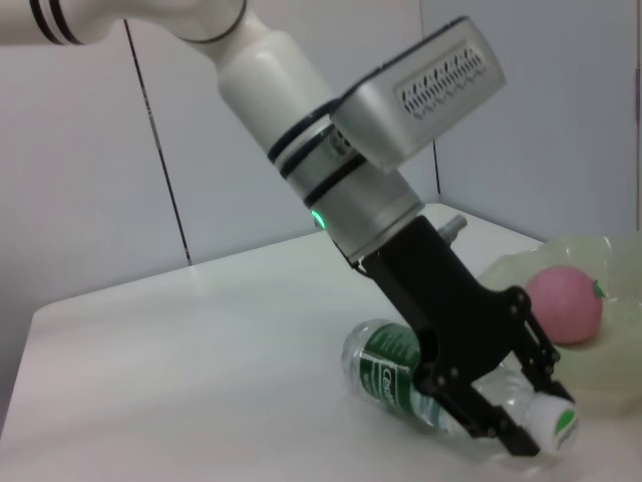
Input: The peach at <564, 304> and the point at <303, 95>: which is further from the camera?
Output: the peach at <564, 304>
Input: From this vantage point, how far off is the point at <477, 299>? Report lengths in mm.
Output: roughly 343 millimetres
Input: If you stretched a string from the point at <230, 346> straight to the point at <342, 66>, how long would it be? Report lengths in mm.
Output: roughly 446 millimetres
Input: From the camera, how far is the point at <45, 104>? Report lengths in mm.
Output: roughly 756 millimetres
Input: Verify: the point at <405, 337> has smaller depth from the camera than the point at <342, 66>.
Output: yes
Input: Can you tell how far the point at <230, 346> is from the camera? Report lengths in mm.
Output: roughly 614 millimetres
